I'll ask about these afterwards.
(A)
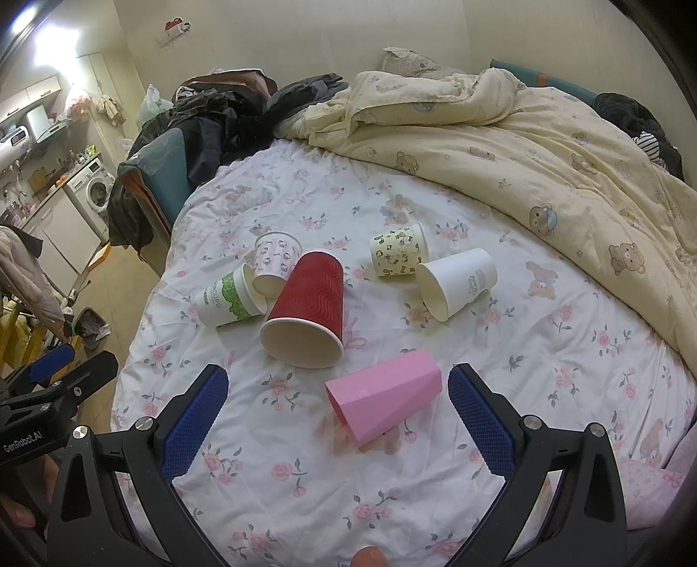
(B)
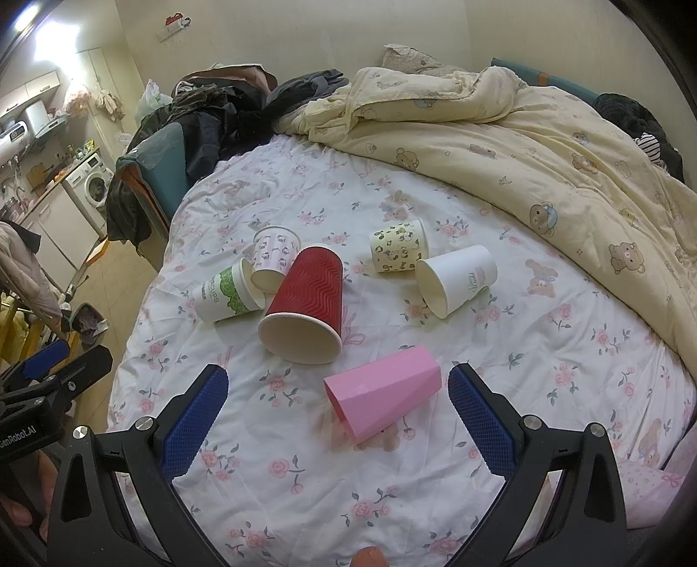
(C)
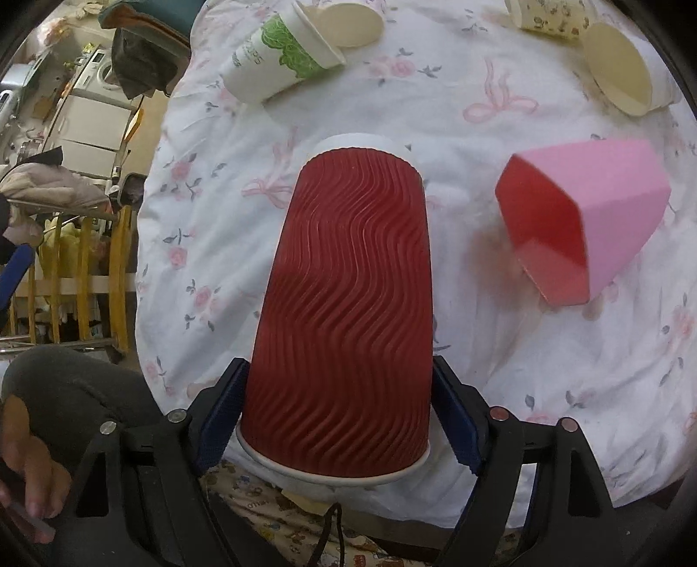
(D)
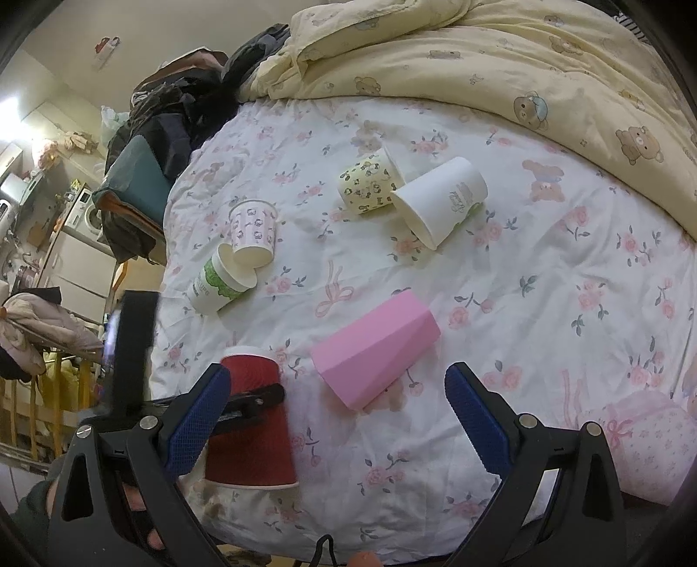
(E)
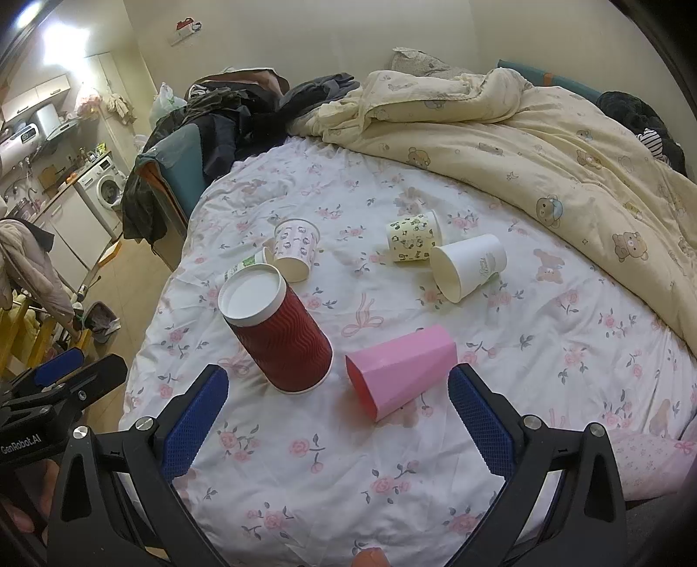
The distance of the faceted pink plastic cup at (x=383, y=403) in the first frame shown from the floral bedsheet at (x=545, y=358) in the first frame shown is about 0.194 metres.
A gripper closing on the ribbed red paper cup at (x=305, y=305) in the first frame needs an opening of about 0.073 metres.
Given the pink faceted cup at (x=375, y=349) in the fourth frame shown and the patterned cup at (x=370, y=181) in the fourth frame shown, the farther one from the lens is the patterned cup.
